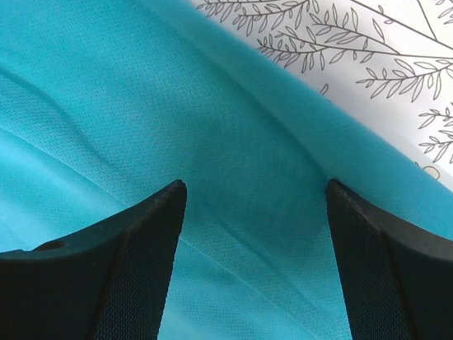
### is the teal cloth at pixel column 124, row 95 left of the jaws
Yes or no?
yes

### The teal cloth: still ahead of the fingertips after they advance 5.2 cm in the direction they face? Yes or no?
no

